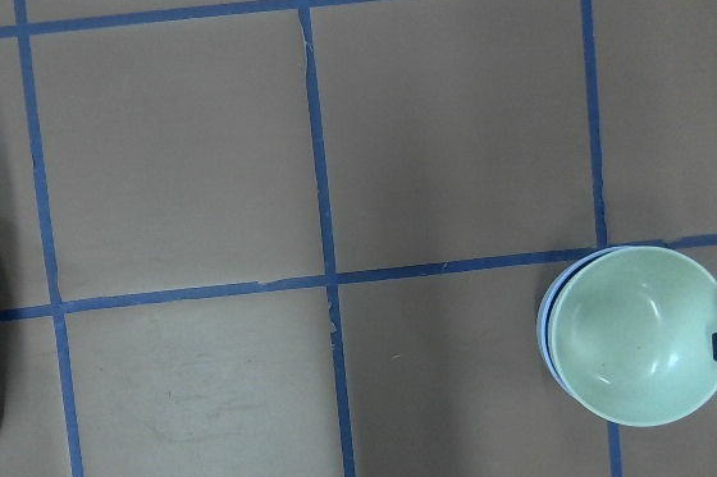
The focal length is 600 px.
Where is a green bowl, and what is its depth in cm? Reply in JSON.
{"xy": [633, 321], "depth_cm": 52.7}
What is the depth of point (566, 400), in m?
0.543
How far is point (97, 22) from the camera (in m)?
0.495
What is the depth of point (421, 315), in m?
0.530
